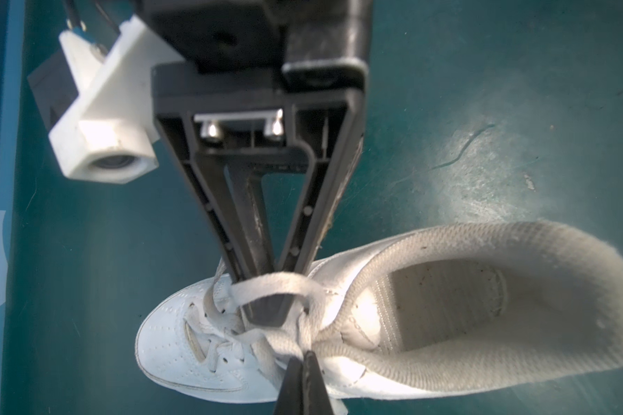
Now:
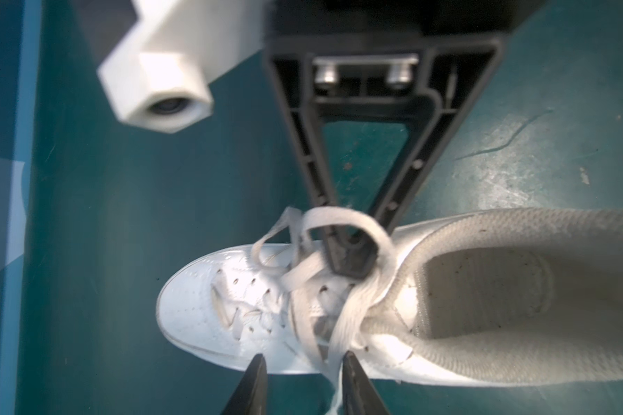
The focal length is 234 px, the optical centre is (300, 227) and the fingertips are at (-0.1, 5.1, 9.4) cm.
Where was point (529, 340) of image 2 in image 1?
[477, 347]
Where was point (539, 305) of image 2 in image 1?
[498, 309]
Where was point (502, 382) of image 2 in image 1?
[455, 391]
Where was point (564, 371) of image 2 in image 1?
[506, 375]
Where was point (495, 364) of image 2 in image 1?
[447, 374]
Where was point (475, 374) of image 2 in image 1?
[428, 385]
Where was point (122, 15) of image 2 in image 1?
[68, 91]
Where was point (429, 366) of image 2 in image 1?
[384, 382]
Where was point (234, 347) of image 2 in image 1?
[211, 379]
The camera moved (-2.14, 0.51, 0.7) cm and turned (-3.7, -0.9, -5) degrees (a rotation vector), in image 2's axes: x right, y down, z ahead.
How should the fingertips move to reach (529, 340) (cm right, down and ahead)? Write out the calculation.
Match in image 1: (477, 347)
Lens distortion: small
Without the rotation = (477, 347) rotated by (3.7, 0.9, 5) degrees = (467, 344)
Parallax in x = 467 - 529 = -62 px
Pixels from centre = 467 - 300 = 167 px
Depth = (focal length × move right - pixels from centre × move ahead) / parallax = (234 × (-2.14) - 167 × 0.7) / (-62) = (-500.76 - 116.9) / (-62) = -617.66 / (-62) = 10.0 cm
Right of the camera ≈ 9.8 cm
Down from the camera ≈ 4.5 cm
From the fingertips = (right, down, depth) - fingertips = (9.8, 4.5, 10.0) - (-0.1, 5.1, 9.4) = (9.9, -0.6, 0.6) cm
Would closing now pinch that exact spot? no
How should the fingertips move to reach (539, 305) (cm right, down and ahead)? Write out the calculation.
Match in image 1: (498, 309)
Lens distortion: small
Without the rotation = (498, 309) rotated by (3.7, 0.9, 5) degrees = (493, 310)
Parallax in x = 493 - 539 = -46 px
Pixels from centre = 493 - 300 = 193 px
Depth = (focal length × move right - pixels from centre × move ahead) / parallax = (234 × (-2.14) - 193 × 0.7) / (-46) = (-500.76 - 135.1) / (-46) = -635.86 / (-46) = 13.8 cm
Right of the camera ≈ 14.2 cm
Down from the camera ≈ 4.2 cm
From the fingertips = (right, down, depth) - fingertips = (14.2, 4.2, 13.8) - (-0.1, 5.1, 9.4) = (14.3, -0.9, 4.4) cm
Would closing now pinch that exact spot? no
